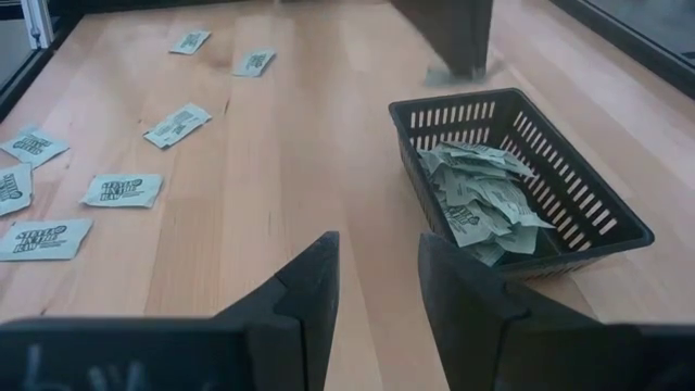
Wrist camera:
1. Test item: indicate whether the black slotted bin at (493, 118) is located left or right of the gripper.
Right
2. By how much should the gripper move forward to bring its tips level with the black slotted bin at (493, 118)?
207 millimetres
